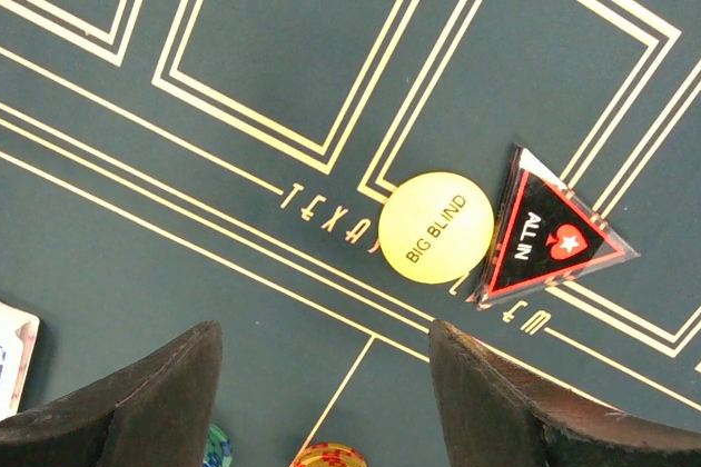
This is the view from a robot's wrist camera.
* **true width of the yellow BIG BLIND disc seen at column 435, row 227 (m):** 0.05
